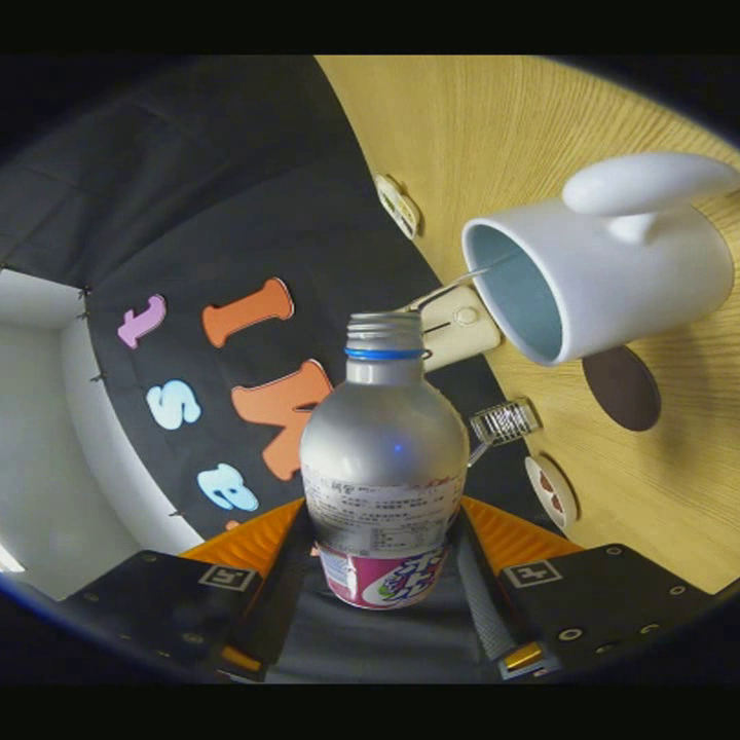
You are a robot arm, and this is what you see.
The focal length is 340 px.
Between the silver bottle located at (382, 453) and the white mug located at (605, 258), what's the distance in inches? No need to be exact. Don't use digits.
four inches
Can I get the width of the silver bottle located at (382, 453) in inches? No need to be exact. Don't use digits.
two inches
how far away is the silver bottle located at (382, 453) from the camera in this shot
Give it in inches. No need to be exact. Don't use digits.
four inches
